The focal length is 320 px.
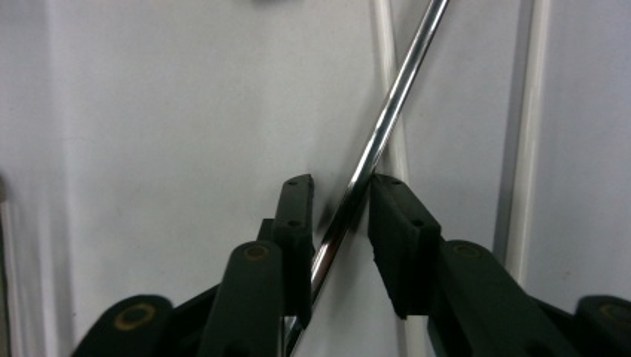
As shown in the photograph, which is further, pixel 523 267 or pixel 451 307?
pixel 523 267

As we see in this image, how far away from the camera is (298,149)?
11.0cm

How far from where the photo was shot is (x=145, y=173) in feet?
0.38

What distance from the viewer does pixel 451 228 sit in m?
0.11

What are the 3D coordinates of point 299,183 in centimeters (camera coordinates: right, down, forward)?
(-0.5, 0.1, 9.8)

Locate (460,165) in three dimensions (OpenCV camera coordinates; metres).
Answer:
(0.047, -0.004, 0.104)

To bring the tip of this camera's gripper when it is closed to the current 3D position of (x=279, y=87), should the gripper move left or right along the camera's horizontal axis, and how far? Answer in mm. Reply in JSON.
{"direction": "left", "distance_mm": 22}

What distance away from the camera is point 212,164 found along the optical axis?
11.4 cm

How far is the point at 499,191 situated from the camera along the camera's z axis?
0.10 metres

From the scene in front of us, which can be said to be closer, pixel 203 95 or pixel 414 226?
pixel 414 226

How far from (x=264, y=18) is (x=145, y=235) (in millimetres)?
89

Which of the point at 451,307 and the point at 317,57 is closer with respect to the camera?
the point at 451,307

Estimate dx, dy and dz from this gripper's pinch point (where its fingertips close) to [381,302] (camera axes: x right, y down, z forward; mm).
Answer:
(14, 37, 1)

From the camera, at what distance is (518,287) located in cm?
5.7

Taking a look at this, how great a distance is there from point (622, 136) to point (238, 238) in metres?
0.13

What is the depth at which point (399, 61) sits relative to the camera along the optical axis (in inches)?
4.00

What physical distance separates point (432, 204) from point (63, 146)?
0.442 ft

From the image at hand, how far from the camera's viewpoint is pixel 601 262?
10.4 centimetres

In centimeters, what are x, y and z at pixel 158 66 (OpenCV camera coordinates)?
(-5.4, -3.9, 11.0)

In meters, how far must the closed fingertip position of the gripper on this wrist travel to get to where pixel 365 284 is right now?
0.03

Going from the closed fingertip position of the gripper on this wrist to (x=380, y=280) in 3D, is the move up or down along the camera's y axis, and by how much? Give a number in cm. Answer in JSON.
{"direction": "down", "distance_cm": 2.8}

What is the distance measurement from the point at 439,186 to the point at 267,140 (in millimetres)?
60

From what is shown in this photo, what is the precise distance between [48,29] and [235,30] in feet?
0.22

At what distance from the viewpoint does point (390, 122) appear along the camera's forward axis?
0.342 ft

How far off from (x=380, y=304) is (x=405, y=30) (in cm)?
9.2
